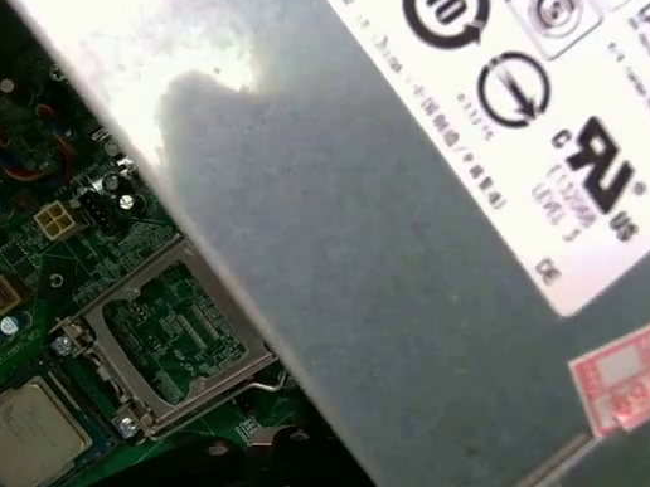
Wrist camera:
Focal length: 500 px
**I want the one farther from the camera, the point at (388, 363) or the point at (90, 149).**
The point at (90, 149)

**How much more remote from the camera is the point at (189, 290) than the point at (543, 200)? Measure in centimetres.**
13.5cm

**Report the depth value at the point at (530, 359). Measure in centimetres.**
3.9cm

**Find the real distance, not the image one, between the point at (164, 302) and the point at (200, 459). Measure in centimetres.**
9.5cm

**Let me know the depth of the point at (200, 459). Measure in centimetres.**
8.6cm

